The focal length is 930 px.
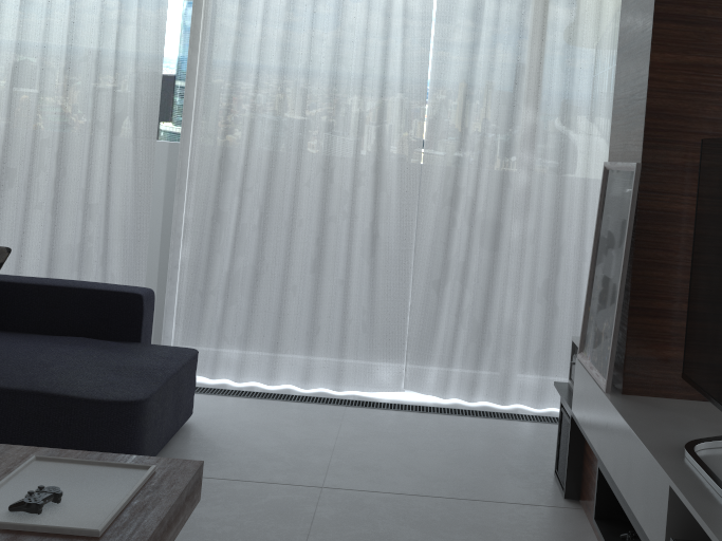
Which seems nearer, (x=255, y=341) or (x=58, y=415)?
(x=58, y=415)

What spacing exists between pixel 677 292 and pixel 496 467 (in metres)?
1.21

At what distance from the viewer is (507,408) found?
4.58 m

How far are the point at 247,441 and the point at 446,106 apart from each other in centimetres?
179

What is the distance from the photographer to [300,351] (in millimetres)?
4627

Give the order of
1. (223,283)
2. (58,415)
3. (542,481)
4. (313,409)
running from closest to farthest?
1. (58,415)
2. (542,481)
3. (313,409)
4. (223,283)

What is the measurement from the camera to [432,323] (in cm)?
453

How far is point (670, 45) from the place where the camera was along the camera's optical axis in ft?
8.89

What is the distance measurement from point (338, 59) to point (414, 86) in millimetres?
388

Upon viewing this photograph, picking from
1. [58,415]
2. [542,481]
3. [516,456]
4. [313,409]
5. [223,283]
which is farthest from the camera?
[223,283]

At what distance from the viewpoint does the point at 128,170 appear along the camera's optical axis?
4.64 meters

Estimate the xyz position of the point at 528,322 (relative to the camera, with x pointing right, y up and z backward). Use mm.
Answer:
(812, -253, -4566)

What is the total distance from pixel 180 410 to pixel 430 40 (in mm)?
2027

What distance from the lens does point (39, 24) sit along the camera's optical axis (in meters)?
4.58

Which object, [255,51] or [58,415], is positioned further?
[255,51]

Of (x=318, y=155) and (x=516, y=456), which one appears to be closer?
(x=516, y=456)

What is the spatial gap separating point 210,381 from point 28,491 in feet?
8.34

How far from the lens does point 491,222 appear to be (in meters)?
4.49

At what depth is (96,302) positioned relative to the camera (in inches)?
159

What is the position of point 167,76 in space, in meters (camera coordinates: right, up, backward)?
(-0.97, 0.97, -4.65)

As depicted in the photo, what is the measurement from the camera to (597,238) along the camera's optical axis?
3256 mm

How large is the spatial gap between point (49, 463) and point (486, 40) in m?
2.88

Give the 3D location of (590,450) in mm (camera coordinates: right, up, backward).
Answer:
(788, -614, -3267)
